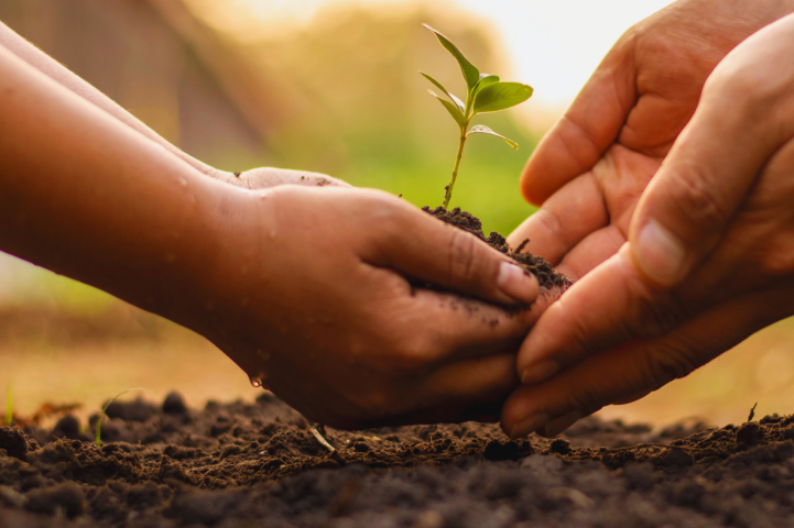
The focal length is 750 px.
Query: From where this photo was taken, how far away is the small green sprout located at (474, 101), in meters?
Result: 0.285 meters.
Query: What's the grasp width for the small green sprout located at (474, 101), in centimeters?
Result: That'd be about 3.7 centimeters.
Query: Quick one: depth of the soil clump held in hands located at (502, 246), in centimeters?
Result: The depth is 26.6 centimeters.
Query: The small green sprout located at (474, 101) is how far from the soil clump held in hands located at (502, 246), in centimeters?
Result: About 5.9 centimeters.
